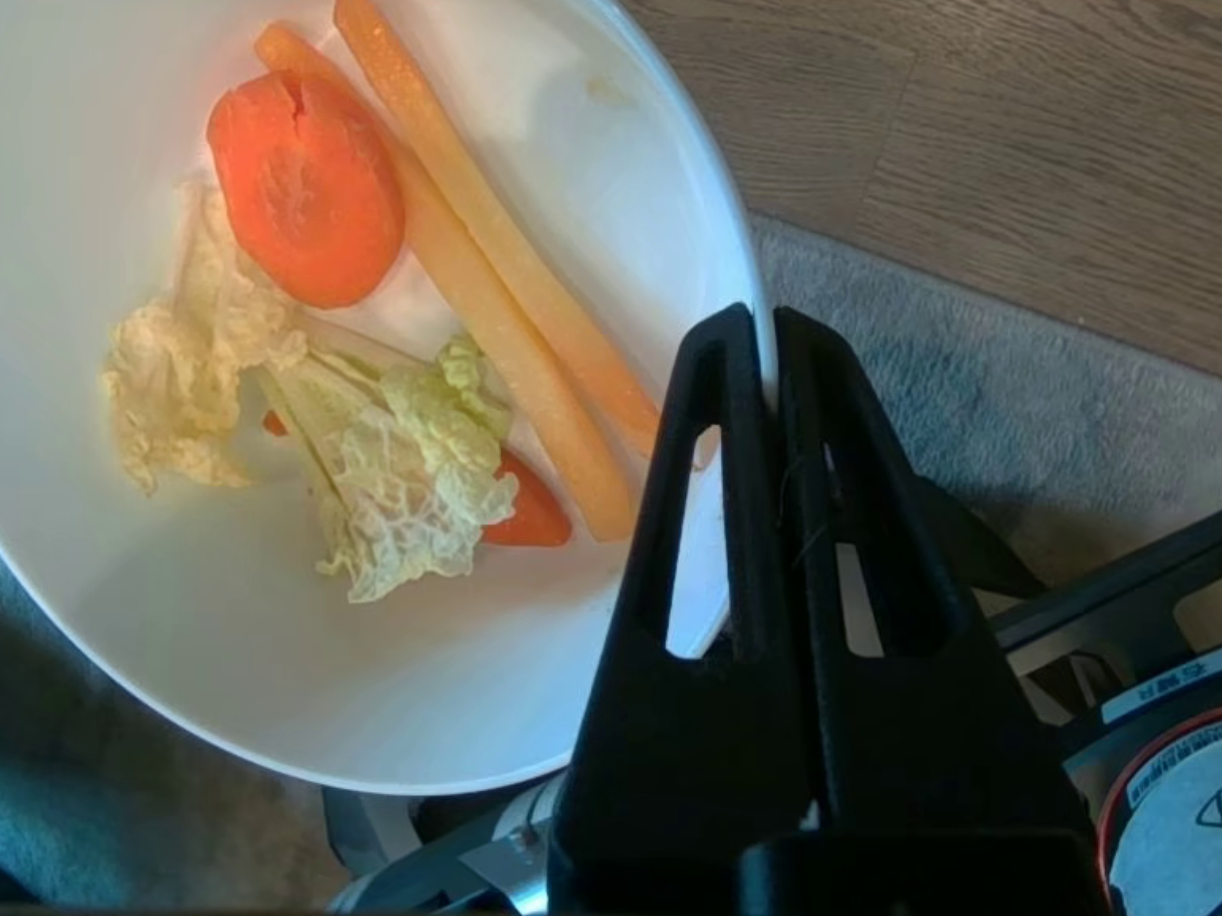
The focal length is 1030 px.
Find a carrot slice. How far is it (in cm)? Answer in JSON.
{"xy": [301, 160], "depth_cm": 14.9}
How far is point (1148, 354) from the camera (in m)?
0.743
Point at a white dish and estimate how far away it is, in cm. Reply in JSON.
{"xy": [406, 694], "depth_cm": 15.1}
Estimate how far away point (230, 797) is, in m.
1.014
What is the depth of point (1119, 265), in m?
0.725
